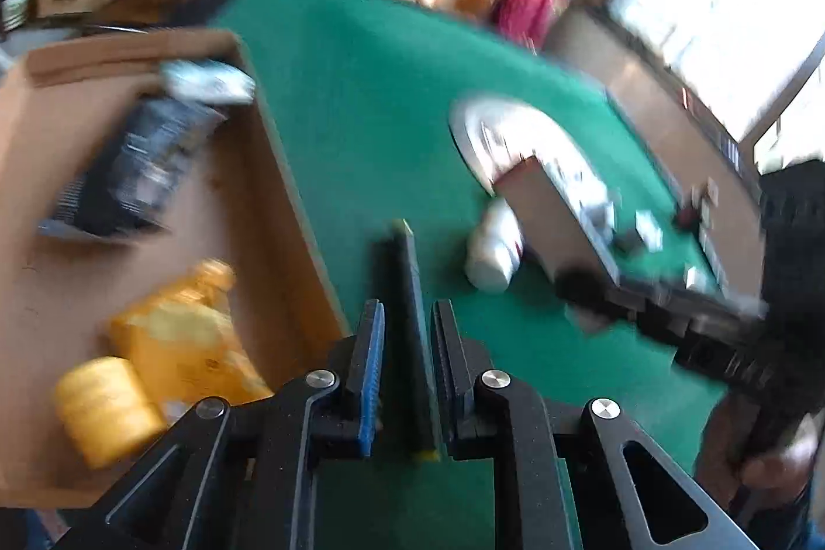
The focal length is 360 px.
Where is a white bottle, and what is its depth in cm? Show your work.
Location: (496, 244)
Endpoints: (472, 234), (520, 260)
Size in pixels = √((520 - 472)² + (260 - 234)²) = 55 px
Actual size ≈ 3.8 cm
Distance = focal length × actual size / size in pixels = 360 × 3.8 / 55 = 24.9 cm
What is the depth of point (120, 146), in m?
0.14
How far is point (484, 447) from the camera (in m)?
0.07
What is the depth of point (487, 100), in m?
0.43
